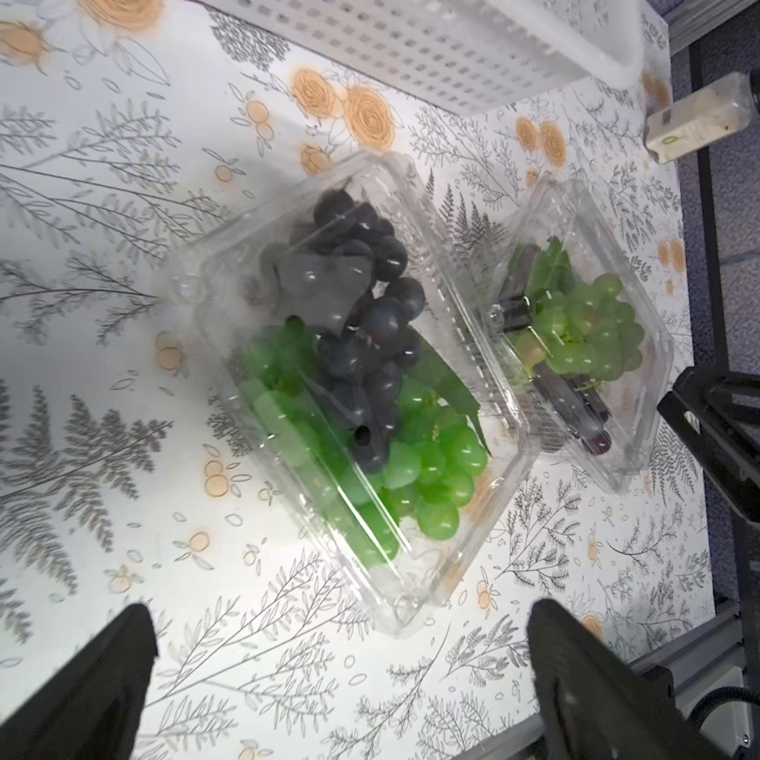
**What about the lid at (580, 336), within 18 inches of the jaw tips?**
yes

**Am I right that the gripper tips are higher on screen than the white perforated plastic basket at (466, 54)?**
no

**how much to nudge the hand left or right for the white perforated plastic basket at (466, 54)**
right by 2.9 inches

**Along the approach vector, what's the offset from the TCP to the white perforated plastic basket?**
8.9 inches

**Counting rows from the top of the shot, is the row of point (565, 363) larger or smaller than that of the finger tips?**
smaller

